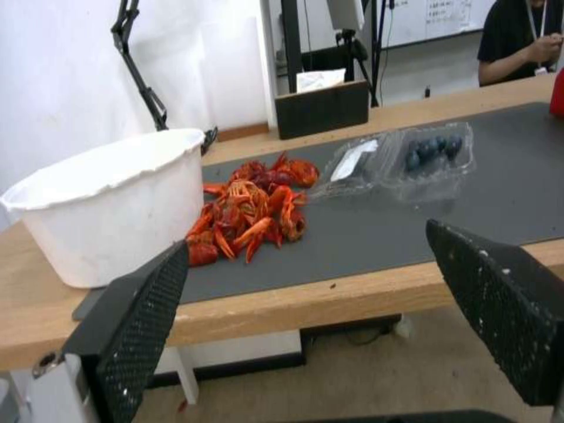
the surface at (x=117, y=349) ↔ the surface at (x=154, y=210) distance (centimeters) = 26.0
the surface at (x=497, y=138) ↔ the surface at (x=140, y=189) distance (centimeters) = 55.2
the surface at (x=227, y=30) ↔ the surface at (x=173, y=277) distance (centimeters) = 77.2
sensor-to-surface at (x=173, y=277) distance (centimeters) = 10.5
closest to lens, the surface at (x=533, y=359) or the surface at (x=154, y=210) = surface at (x=533, y=359)
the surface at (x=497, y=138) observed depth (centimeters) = 48.2
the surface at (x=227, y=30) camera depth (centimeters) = 76.4
